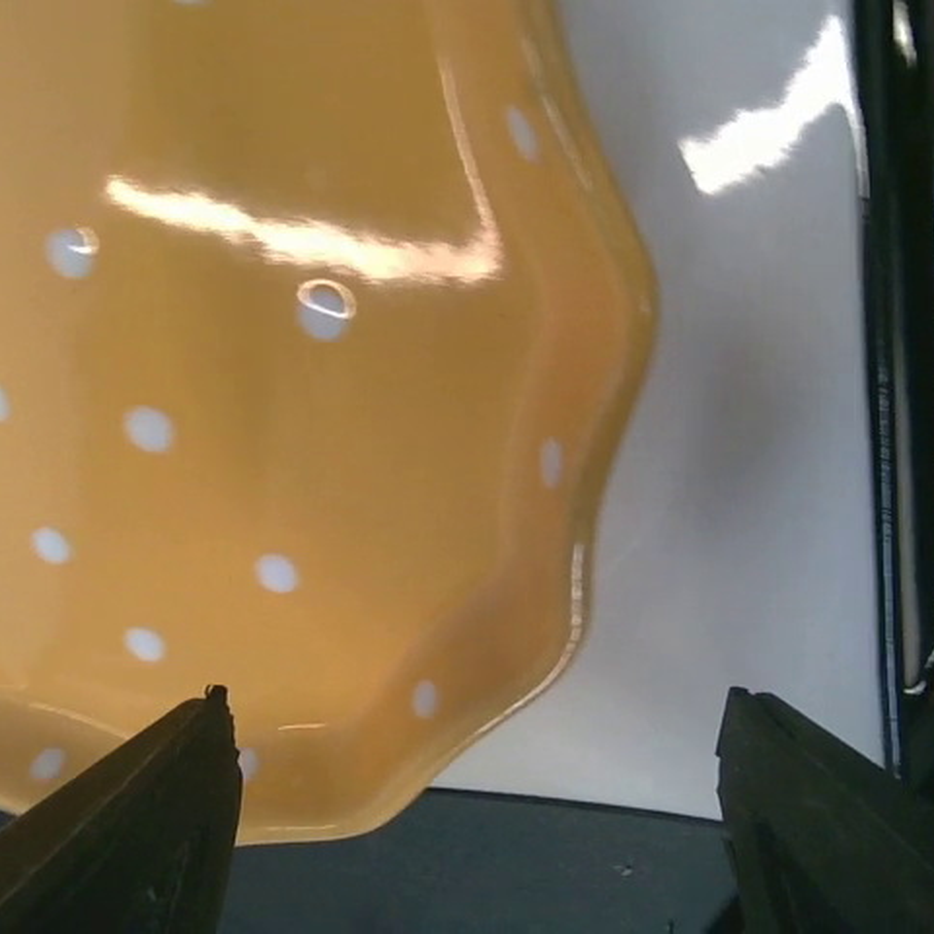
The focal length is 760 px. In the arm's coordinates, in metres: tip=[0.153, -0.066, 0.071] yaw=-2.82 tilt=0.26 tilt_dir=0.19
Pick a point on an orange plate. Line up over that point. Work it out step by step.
Orange plate: at (246, 302)
Where the gripper would land: (524, 609)
Error right in the picture ≈ -0.046 m
Error up in the picture ≈ 0.045 m
Picture right, in the arm's axes = (cos(yaw), sin(yaw)) = (cos(-2.82), sin(-2.82)) = (-0.949, -0.316)
Picture up, in the arm's axes = (-sin(yaw), cos(yaw)) = (0.316, -0.949)
Move = error right × picture right + error up × picture up = -0.046 × (-0.949, -0.316) + 0.045 × (0.316, -0.949) = (0.058, -0.028) m
Goal = tip + move = (0.153, -0.066) + (0.058, -0.028) = (0.211, -0.094) m
Length of the move = √(0.058² + (-0.028)²) = 0.064 m
Lined up to begin with (within 0.02 m)? 0.064 ≥ 0.02, so no
